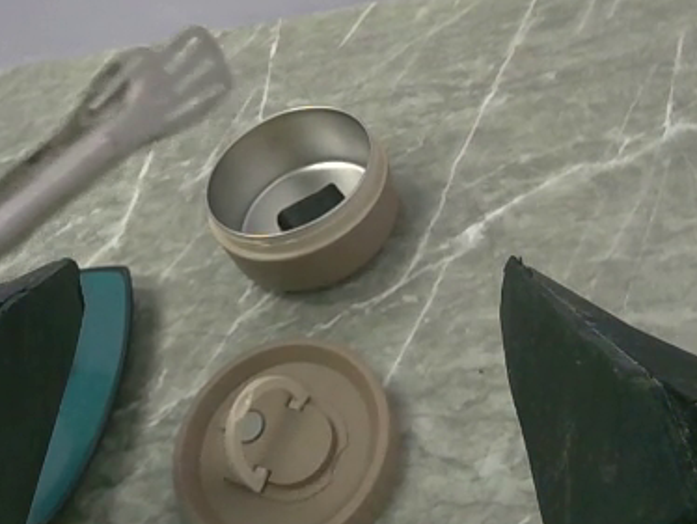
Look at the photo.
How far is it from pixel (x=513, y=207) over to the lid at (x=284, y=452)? 19.4 cm.
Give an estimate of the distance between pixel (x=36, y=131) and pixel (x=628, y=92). 52.1 cm.
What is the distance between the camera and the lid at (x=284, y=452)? 36.8 cm.
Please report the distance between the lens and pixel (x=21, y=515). 12.4 cm.
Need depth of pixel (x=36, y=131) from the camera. 67.6 cm.
